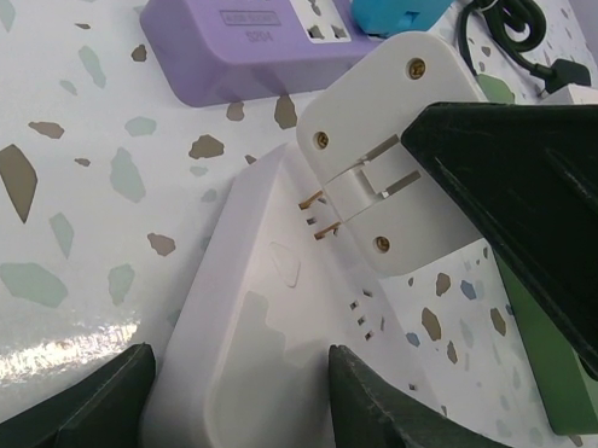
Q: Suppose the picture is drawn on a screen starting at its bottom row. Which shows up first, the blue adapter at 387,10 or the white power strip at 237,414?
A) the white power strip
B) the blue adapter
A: A
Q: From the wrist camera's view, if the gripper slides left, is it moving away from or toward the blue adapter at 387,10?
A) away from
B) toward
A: A
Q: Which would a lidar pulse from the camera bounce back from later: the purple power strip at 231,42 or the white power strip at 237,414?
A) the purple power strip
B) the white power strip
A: A
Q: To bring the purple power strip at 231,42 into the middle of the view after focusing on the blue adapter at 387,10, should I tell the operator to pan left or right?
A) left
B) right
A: A
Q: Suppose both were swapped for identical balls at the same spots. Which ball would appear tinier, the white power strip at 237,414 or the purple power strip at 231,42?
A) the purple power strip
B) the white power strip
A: A
